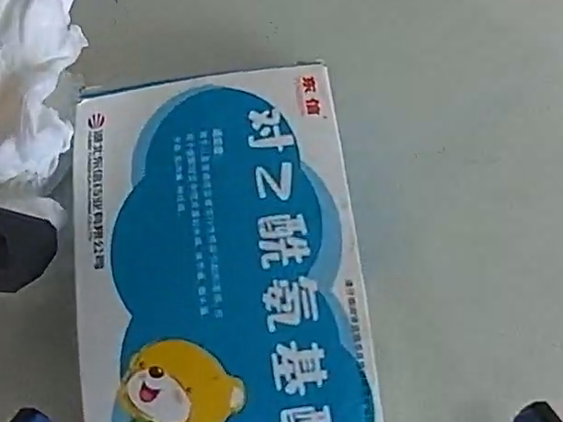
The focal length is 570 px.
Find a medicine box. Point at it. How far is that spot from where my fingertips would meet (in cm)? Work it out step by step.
Where the fingertips would meet: at (292, 411), depth ~ 12.9 cm
Medicine box: at (232, 328), depth ~ 10.9 cm
Ahead = object depth - fingertip depth = 10.9 - 12.9 = -2.0 cm
Right of the fingertips ~ -1.2 cm
Down from the fingertips ~ -2.2 cm
Total distance = sqrt(ahead**2 + right**2 + down**2) = sqrt((-2.0)**2 + (-1.2)**2 + (-2.2)**2) = 3.2 cm
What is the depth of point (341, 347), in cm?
10.8
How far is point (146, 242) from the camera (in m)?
0.114
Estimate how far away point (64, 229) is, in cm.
13.6
